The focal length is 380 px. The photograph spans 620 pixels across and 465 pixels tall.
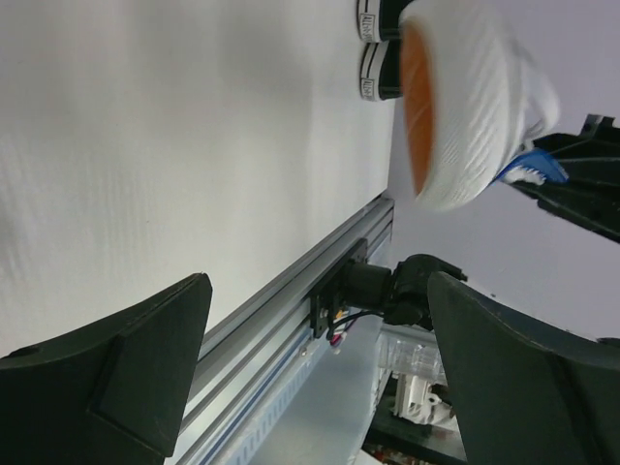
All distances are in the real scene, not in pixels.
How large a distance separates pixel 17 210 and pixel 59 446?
0.112 meters

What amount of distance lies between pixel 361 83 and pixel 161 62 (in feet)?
1.082

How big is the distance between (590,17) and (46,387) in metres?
0.775

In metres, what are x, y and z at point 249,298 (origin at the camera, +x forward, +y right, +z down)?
(0.326, -0.056, 0.057)

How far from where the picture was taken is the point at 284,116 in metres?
0.320

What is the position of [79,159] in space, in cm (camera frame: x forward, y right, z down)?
(16.3, -10.2, -3.2)

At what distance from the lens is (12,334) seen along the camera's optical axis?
5.89 inches

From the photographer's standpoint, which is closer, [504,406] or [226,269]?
[504,406]

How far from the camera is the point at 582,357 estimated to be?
65mm

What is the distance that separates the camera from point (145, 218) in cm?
20.2

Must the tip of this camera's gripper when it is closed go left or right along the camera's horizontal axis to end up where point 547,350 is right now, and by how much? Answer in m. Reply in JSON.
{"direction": "right", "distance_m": 0.044}

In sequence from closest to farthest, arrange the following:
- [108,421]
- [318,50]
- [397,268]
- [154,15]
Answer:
1. [108,421]
2. [154,15]
3. [318,50]
4. [397,268]

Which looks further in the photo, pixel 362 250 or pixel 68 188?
pixel 362 250

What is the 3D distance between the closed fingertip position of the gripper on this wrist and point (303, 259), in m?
0.283

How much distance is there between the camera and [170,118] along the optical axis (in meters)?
0.205

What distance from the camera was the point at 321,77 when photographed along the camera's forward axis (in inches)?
14.63

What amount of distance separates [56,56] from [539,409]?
7.60 inches

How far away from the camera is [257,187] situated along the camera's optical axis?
0.983ft

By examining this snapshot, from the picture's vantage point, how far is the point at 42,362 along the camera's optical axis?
6.2cm

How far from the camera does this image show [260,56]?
27.2cm

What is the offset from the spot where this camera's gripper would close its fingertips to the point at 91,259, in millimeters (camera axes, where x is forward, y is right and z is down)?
(27, -106, -7)

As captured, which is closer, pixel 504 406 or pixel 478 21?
pixel 504 406

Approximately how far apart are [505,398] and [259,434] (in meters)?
0.344

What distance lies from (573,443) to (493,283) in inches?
29.81

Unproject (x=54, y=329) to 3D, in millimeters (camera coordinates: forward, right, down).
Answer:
(165, -115, 43)

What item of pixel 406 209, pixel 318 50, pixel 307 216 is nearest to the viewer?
pixel 318 50

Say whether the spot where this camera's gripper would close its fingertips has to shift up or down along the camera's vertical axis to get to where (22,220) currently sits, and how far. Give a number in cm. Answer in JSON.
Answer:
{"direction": "up", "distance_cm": 2.4}
